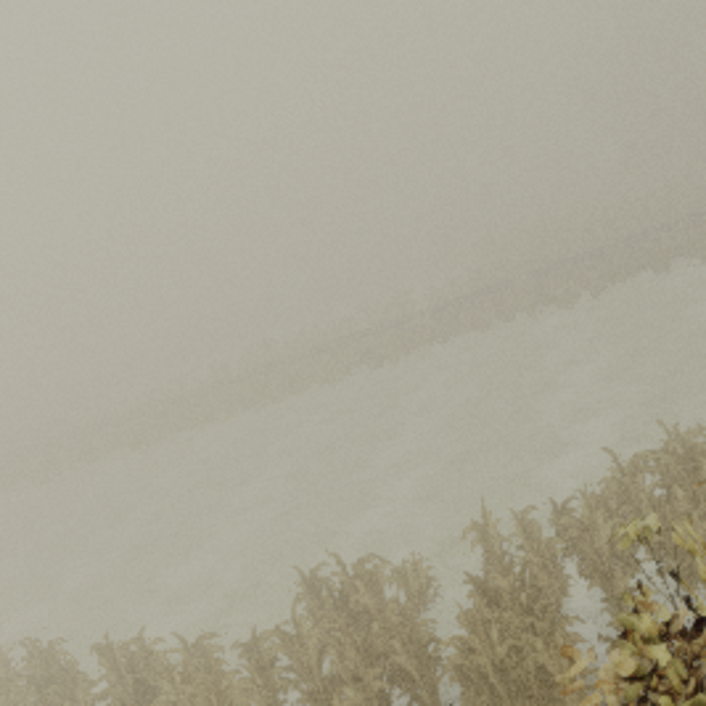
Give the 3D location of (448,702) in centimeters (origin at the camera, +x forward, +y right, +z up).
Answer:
(1227, 143, -525)

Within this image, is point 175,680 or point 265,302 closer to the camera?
point 175,680

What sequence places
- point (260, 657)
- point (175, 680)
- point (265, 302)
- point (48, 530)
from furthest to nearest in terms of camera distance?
point (265, 302)
point (48, 530)
point (260, 657)
point (175, 680)

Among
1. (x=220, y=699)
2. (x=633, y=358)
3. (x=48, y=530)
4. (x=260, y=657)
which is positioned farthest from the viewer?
(x=48, y=530)

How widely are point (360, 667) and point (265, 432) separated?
2414 centimetres

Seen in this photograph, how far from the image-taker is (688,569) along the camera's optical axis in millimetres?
12354

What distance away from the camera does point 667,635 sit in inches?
157

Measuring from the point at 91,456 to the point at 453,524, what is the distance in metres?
26.1

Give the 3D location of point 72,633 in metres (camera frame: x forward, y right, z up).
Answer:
(21.86, -7.31, -7.39)

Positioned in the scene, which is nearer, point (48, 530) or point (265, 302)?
point (48, 530)

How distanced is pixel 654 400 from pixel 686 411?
5.15ft

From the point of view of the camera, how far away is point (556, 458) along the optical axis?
21.0 m

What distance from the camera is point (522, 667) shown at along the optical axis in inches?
408

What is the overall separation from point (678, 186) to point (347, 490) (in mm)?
30289

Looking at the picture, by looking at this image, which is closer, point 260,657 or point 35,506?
point 260,657

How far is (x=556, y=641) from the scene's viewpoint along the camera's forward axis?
410 inches

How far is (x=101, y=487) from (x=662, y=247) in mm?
25882

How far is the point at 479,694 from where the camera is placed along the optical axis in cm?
1098
